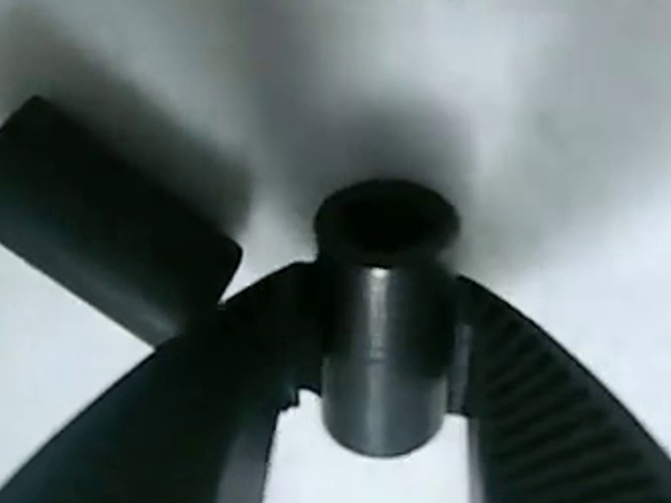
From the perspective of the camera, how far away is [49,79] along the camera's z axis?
0.398 ft

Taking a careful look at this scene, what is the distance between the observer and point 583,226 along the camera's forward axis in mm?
117

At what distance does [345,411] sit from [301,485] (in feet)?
0.141

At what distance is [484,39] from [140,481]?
0.200 feet

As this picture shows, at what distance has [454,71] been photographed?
10.8cm

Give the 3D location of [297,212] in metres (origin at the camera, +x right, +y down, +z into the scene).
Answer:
(-0.005, -0.005, 0.126)

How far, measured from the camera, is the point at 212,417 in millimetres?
101

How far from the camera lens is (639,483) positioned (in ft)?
0.293

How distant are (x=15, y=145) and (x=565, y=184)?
0.068m

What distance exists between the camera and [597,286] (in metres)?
0.123

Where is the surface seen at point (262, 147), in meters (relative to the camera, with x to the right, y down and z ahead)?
(-0.010, -0.014, 0.121)

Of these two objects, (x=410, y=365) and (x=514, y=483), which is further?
(x=410, y=365)

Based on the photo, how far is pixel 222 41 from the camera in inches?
4.42

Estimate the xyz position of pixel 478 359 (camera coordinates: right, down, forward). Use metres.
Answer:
(0.017, 0.013, 0.111)

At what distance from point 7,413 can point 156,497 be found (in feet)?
0.280

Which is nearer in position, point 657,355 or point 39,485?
point 39,485

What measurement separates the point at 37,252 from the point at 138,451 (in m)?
0.033

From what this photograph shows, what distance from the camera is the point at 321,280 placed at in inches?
4.62

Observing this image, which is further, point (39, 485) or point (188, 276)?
point (188, 276)

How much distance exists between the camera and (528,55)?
10.5cm
